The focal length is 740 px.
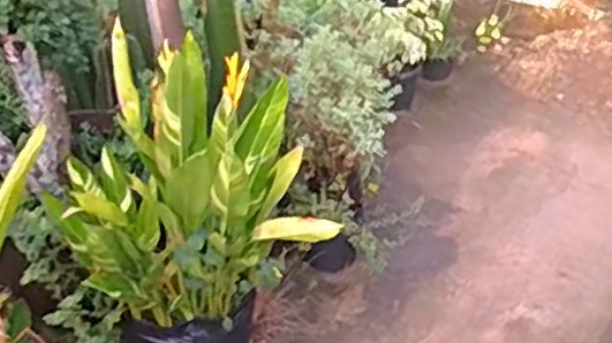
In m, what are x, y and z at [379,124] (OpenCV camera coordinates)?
(0.204, -0.128, 2.098)

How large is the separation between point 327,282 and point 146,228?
0.71 metres

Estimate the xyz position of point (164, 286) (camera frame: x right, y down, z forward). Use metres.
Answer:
(-0.340, 0.275, 1.726)

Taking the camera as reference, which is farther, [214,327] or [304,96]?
[304,96]

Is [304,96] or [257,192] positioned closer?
[257,192]

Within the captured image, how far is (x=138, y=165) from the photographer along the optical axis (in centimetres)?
213.7

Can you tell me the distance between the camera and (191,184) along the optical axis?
1.52m

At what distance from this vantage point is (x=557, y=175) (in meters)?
2.77

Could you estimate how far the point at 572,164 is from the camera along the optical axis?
2801 millimetres

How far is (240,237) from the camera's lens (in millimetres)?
1607

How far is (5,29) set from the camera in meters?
1.56

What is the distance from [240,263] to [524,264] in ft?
3.39

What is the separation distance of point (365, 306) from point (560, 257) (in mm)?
662

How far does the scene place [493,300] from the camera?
2.15 meters

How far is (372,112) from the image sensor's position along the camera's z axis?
2087 millimetres

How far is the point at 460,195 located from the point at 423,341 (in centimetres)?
81.8

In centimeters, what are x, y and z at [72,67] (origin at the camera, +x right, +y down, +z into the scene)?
(-67.1, -29.7, 208.4)

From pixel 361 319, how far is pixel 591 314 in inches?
25.46

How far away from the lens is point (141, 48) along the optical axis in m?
2.20

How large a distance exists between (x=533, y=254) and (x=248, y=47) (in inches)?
48.14
